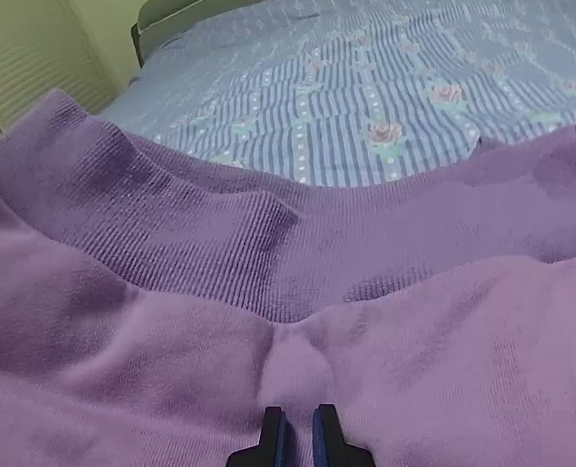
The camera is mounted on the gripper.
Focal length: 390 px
The distance between the lens and the spot at pixel (218, 368) is 12 cm.
Between the purple garment at (480, 335) and the bed at (418, 41), the one that lies farther from the camera is the bed.
The depth of the spot at pixel (18, 66) minus the depth of the spot at pixel (498, 272) comes out to 134 cm.
In this image, the depth of the spot at pixel (27, 94) is roughly 152 cm.
